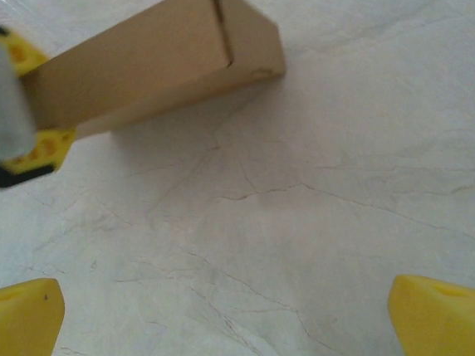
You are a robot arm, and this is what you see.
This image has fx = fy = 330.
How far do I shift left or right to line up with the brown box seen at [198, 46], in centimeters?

left 1.2 cm

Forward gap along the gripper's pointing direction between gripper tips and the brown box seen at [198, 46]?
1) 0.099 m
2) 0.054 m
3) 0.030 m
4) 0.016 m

1

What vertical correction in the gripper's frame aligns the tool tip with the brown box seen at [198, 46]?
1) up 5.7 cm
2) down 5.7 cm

1

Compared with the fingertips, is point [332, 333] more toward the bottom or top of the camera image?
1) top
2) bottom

2

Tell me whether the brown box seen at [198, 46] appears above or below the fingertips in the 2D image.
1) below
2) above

2

